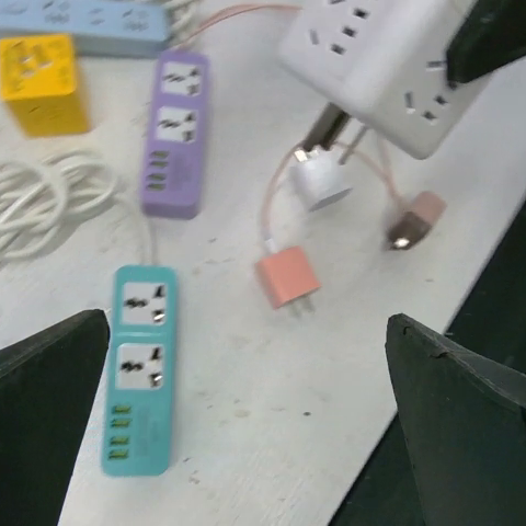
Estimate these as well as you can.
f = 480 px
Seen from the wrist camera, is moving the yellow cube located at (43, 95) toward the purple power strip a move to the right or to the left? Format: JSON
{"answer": "right"}

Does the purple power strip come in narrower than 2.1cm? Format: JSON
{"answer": false}

